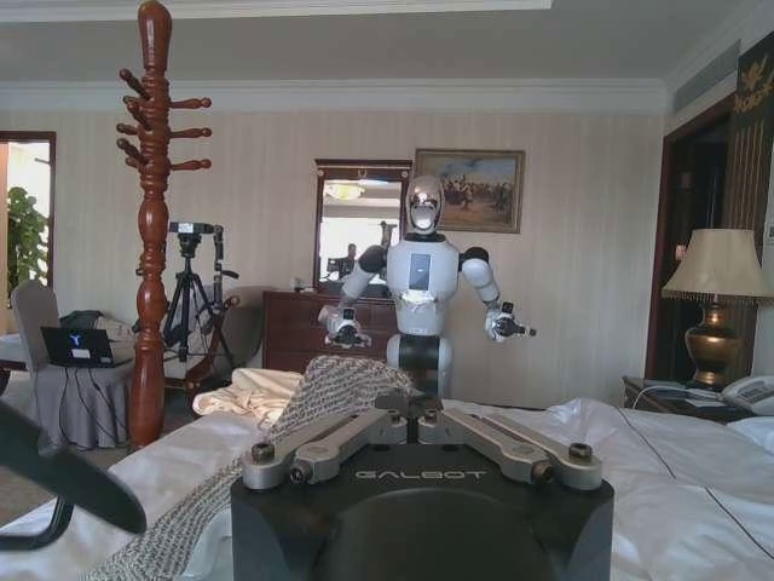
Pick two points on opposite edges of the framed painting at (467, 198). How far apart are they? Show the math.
True size ≈ 60.0 cm
Edges: (467, 231), (469, 150)
Apparent size = sqrt((469 - 467)^2 + (231 - 150)^2) = 81 px
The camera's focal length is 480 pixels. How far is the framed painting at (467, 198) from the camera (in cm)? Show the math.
Depth = focal length * true size / apparent size = 480 * 60.0 / 81 = 355.6 cm
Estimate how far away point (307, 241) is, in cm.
373.5
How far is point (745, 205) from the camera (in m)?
2.307
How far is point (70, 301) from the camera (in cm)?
406.1
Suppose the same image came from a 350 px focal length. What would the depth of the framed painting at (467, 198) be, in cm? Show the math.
Depth = focal length * true size / apparent size = 350 * 60.0 / 81 = 259.3 cm
